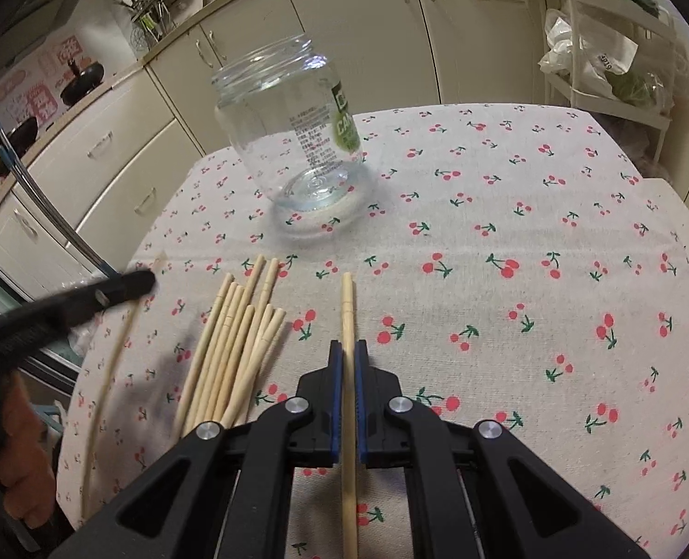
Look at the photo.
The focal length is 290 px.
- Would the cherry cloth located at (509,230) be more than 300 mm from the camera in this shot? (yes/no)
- No
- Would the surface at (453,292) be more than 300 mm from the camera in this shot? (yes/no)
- No
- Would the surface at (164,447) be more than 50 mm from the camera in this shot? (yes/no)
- Yes
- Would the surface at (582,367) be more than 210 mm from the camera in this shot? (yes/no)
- No
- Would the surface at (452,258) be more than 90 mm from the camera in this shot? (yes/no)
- Yes
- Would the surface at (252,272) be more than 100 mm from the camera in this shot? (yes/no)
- Yes
